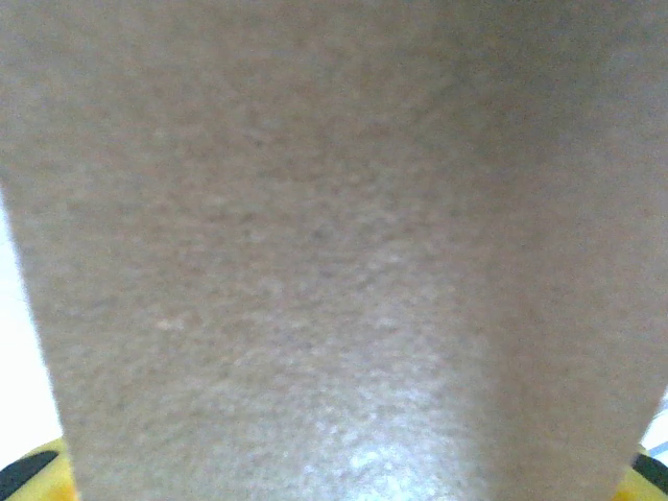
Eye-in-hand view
Depth check: which is nearer the camera, the point at x=187, y=443 or the point at x=47, y=404?
point at x=187, y=443

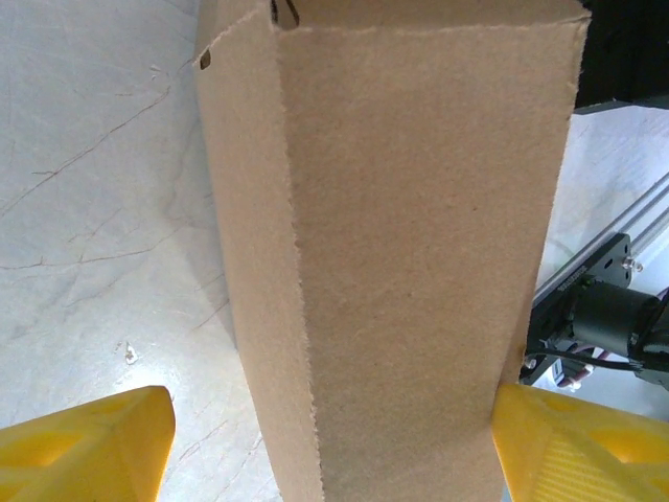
Depth check: which is nearer the camera, the point at x=497, y=350 or the point at x=563, y=253?
point at x=497, y=350

